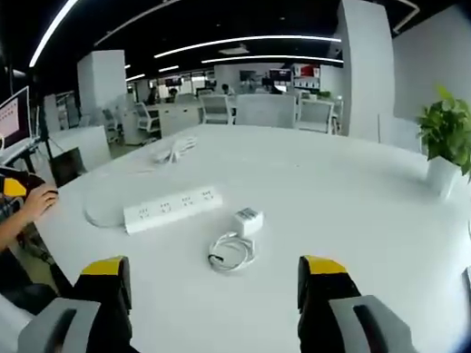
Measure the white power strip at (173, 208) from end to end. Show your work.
Physical size ≈ 19.7 cm
Endpoints: (124, 222), (219, 195)
Size in pixels = sqrt((219 - 124)^2 + (222 - 195)^2) = 99 px
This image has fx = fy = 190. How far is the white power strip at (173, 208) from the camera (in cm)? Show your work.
Depth = focal length * physical size / size in pixels = 190 * 19.7 / 99 = 37.8 cm
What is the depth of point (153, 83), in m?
4.916
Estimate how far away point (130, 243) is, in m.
0.307
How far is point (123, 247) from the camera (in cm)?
29.8
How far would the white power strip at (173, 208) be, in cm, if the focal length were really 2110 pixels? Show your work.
Depth = focal length * physical size / size in pixels = 2110 * 19.7 / 99 = 419.9 cm
